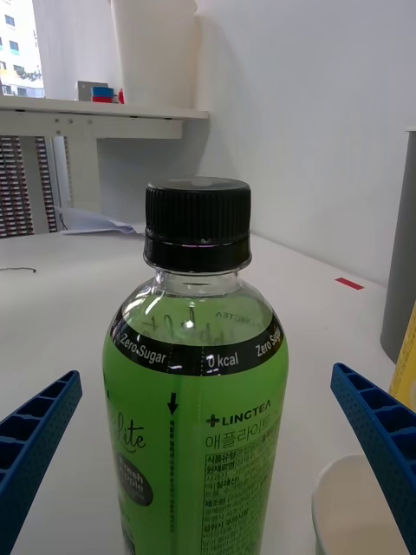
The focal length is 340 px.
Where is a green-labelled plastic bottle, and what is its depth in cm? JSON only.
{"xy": [198, 408], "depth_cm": 9.0}
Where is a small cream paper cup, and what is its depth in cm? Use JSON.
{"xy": [356, 512], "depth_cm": 14.8}
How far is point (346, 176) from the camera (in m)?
0.58
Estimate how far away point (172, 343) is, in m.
0.09
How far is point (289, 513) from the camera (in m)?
0.21
